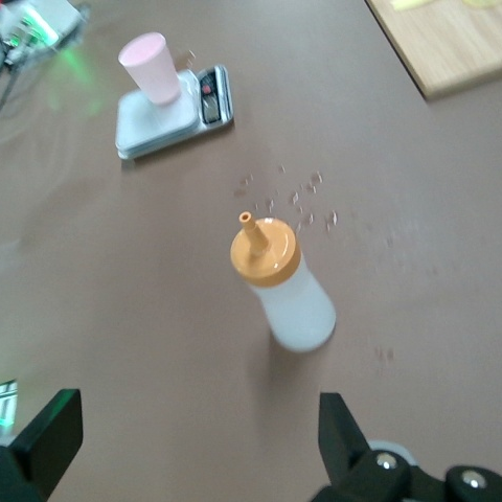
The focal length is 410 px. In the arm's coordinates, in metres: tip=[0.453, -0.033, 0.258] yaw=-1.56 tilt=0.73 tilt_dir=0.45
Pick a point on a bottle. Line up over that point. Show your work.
Bottle: at (266, 255)
Spot straight below the gripper: (318, 449)
Gap right in the image ~ 0.004 m
Gap up in the image ~ 0.120 m
Image right, in the arm's axes = (cos(yaw), sin(yaw)) = (cos(-1.56), sin(-1.56)) = (0.011, -1.000)
Image up, in the arm's axes = (-sin(yaw), cos(yaw)) = (1.000, 0.011)
Move = gap right * image right + gap up * image up = 0.004 * (0.011, -1.000) + 0.120 * (1.000, 0.011) = (0.120, -0.003) m
New position = tip + move = (0.453, -0.033) + (0.120, -0.003) = (0.573, -0.036) m
Distance to move = sqrt(0.120**2 + (-0.003)**2) = 0.120 m
Lined up to begin with (within 0.02 m)? 0.120 >= 0.02, so no
